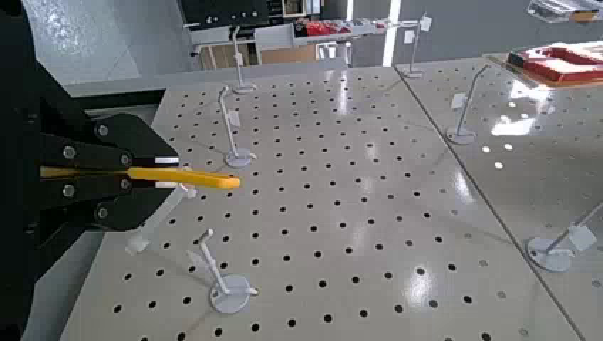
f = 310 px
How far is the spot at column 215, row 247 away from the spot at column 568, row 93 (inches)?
21.3 inches

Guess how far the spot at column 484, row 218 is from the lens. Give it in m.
0.303 metres

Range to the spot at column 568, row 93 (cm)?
45.6 centimetres

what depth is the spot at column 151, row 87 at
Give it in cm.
53.8 centimetres

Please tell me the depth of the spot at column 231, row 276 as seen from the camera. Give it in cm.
26.8 centimetres

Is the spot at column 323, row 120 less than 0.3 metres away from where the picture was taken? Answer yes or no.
No

